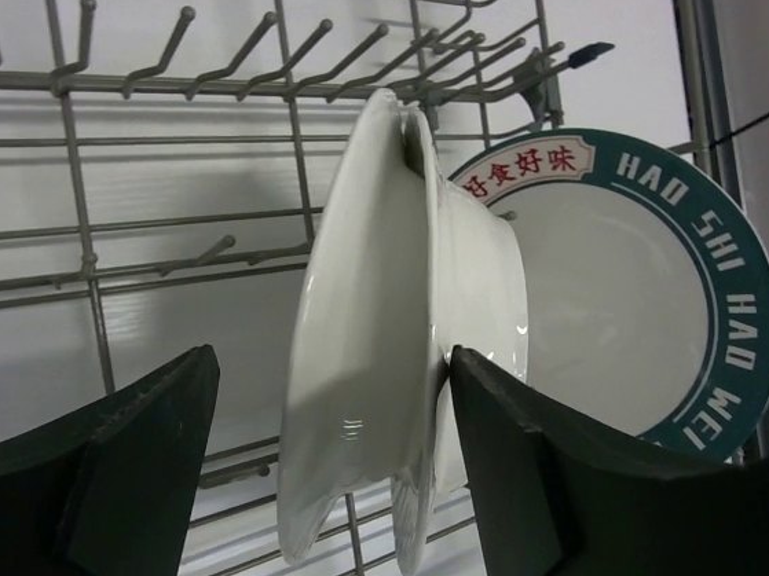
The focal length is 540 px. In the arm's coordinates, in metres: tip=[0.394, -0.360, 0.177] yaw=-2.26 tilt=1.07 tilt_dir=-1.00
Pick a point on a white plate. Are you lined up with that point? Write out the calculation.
White plate: pixel (359, 347)
Spot straight below the gripper: (330, 358)
Gap right in the image ≈ 0.007 m
Gap up in the image ≈ 0.003 m
Image right, in the arm's axes = (cos(yaw), sin(yaw)) = (cos(-2.26), sin(-2.26)) = (-0.636, -0.772)
Image up, in the arm's axes = (-sin(yaw), cos(yaw)) = (0.772, -0.636)
Move = gap right × image right + gap up × image up = 0.007 × (-0.636, -0.772) + 0.003 × (0.772, -0.636) = (-0.002, -0.007) m
Target = tip + move = (0.394, -0.360) + (-0.002, -0.007) = (0.392, -0.367) m
Length of the move = √((-0.002)² + (-0.007)²) = 0.007 m
Lined up (within 0.02 m)? 0.007 < 0.02, so yes
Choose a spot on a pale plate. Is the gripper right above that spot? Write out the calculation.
Pale plate: pixel (656, 338)
Spot straight below the gripper: (330, 358)
Gap right in the image ≈ 0.170 m
Gap up in the image ≈ 0.007 m
Image right, in the arm's axes = (cos(yaw), sin(yaw)) = (cos(-2.26), sin(-2.26)) = (-0.636, -0.772)
Image up, in the arm's axes = (-sin(yaw), cos(yaw)) = (0.772, -0.636)
Move = gap right × image right + gap up × image up = 0.170 × (-0.636, -0.772) + 0.007 × (0.772, -0.636) = (-0.103, -0.136) m
Target = tip + move = (0.394, -0.360) + (-0.103, -0.136) = (0.291, -0.496) m
Length of the move = √((-0.103)² + (-0.136)²) = 0.171 m
Lined up (within 0.02 m)? 0.171 ≥ 0.02, so no
